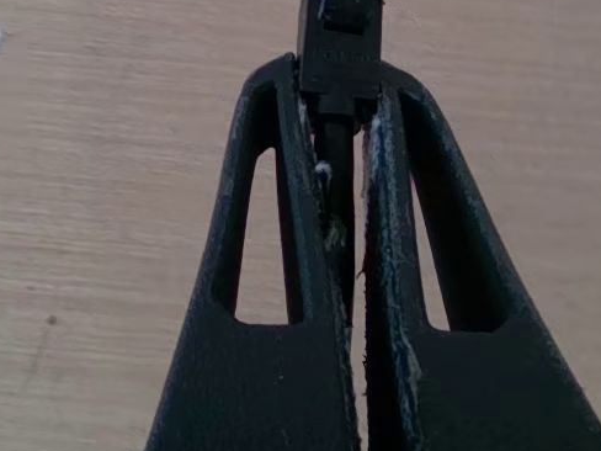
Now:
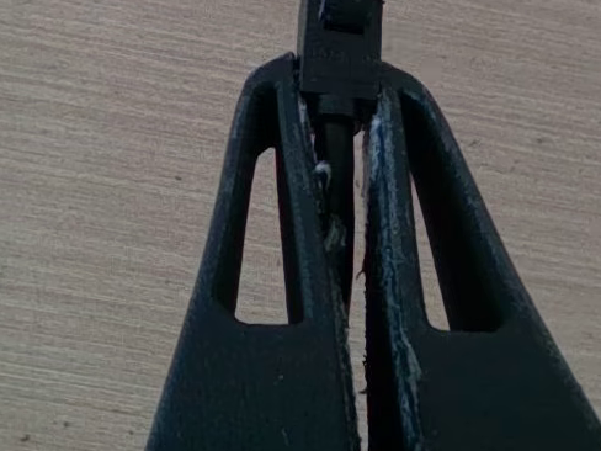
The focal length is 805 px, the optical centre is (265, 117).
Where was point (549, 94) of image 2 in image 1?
[562, 251]
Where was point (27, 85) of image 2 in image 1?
[130, 288]
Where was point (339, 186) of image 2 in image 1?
on the gripper
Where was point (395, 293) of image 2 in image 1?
on the gripper
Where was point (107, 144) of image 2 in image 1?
hidden
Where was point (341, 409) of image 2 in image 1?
on the gripper
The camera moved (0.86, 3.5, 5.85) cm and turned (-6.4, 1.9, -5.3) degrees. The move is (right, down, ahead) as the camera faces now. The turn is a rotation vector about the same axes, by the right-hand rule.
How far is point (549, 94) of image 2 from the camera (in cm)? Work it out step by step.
In image 1: (562, 251)
Lens distortion: small
Corrected for the turn = (562, 251) rotated by (6.4, -1.9, 5.3) degrees = (519, 184)
Disparity in y = 184 − 94 = 90 px
Pixels from centre = 184 − 117 = 67 px
Depth = (focal length × move down − pixels from centre × move ahead) ÷ disparity = (805 × 3.5 − 67 × 5.85) ÷ 90 = (2817.5 − 391.95) ÷ 90 = 2425.55 ÷ 90 = 27.0 cm
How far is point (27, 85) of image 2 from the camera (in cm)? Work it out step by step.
In image 1: (130, 288)
Lens distortion: small
Corrected for the turn = (130, 288) rotated by (6.4, -1.9, 5.3) degrees = (94, 183)
Disparity in y = 183 − 85 = 98 px
Pixels from centre = 183 − 117 = 66 px
Depth = (focal length × move down − pixels from centre × move ahead) ÷ disparity = (805 × 3.5 − 66 × 5.85) ÷ 98 = (2817.5 − 386.1) ÷ 98 = 2431.4 ÷ 98 = 24.8 cm
